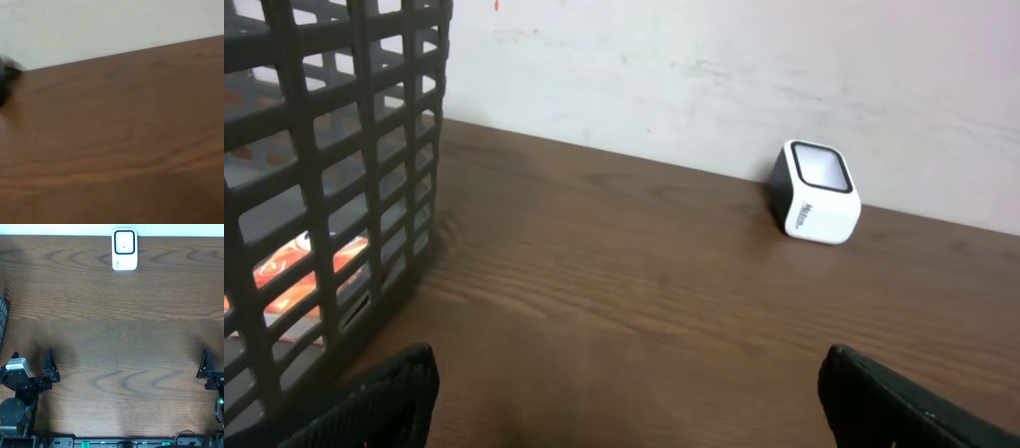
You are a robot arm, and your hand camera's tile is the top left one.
How far is the surface at (107, 133) located from the surface at (213, 124) (cm)? Answer in JSON.
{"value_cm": 13.5}

How far into the scene is the surface at (107, 133), counting from the camera (cm)? Answer in JSON.
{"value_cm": 39.1}

How far away does the surface at (103, 205) sit from the point where this was shot (cm)? Answer in JSON.
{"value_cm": 29.6}

what's the real distance the surface at (103, 205) to the surface at (64, 103)
Measure in cm. Answer in JSON.
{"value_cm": 21.9}

